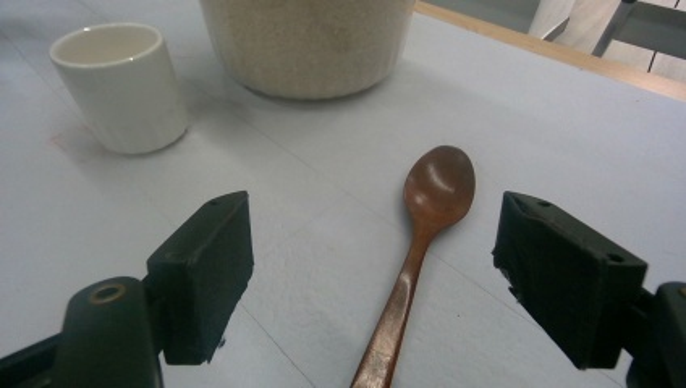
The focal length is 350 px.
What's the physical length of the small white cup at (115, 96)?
0.087 m
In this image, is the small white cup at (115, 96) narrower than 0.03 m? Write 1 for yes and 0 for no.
0
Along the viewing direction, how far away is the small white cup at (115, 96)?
0.208 m
